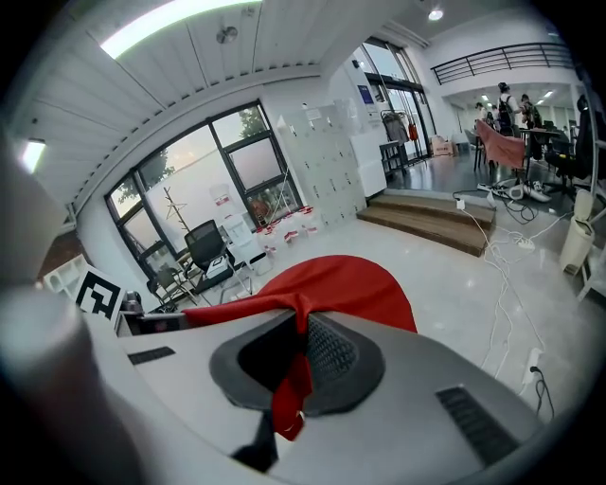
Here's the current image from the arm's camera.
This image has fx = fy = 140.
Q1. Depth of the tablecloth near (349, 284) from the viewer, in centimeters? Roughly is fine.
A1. 39

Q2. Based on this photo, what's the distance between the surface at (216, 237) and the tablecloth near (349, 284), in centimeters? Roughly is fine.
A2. 167

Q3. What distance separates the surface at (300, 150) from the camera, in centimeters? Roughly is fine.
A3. 170

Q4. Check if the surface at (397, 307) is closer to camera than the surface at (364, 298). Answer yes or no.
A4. Yes

